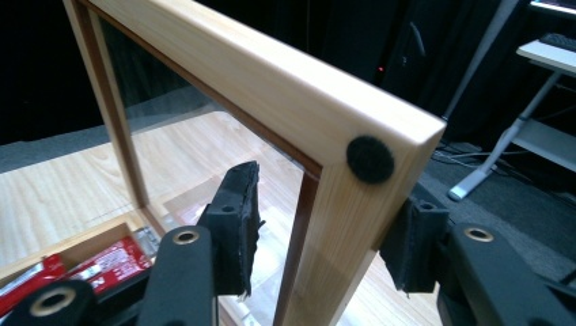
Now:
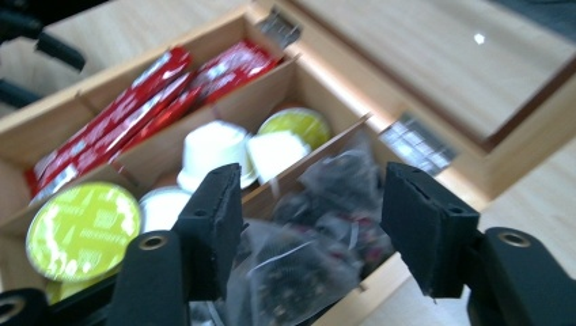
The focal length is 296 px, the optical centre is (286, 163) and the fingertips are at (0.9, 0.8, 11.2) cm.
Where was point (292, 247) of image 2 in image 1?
out of view
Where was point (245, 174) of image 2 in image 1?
out of view
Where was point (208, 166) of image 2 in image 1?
out of view
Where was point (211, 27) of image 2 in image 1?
[89, 236]
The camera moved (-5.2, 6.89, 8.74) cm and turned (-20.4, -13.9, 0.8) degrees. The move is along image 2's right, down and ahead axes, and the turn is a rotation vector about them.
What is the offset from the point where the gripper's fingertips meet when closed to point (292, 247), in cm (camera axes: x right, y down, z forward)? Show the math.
Match in image 1: out of view, so can't triangulate
Depth ≈ 15.0 cm
Right of the camera = (x - centre x) * depth / focal length = (292 - 286) * 15.0 / 296 = 0.3 cm
Down from the camera = (y - centre y) * depth / focal length = (247 - 163) * 15.0 / 296 = 4.3 cm
Offset = (right, down, depth) - fingertips = (0.3, 4.3, 15.0) - (0.9, 0.8, 11.2) = (-0.6, 3.5, 3.8) cm
Between the fingers? no
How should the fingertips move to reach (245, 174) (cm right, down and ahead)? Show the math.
Match in image 1: out of view, so can't triangulate
Depth ≈ 18.4 cm
Right of the camera = (x - centre x) * depth / focal length = (245 - 286) * 18.4 / 296 = -2.5 cm
Down from the camera = (y - centre y) * depth / focal length = (174 - 163) * 18.4 / 296 = 0.7 cm
Offset = (right, down, depth) - fingertips = (-2.5, 0.7, 18.4) - (0.9, 0.8, 11.2) = (-3.4, -0.1, 7.2) cm
Between the fingers? no
